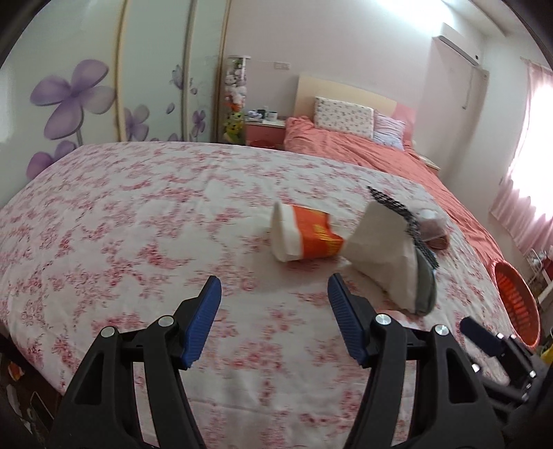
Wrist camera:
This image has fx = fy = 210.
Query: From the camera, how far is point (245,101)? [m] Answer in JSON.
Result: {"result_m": 2.13}
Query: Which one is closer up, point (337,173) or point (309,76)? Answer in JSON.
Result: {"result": "point (337,173)"}
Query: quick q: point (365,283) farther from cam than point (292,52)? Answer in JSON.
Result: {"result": false}
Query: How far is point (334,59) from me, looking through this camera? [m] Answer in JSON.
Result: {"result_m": 1.77}
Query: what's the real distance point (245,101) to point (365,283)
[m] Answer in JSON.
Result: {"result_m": 2.46}
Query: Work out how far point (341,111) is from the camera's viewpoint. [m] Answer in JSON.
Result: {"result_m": 1.93}
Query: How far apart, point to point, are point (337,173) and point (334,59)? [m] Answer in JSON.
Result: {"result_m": 2.22}
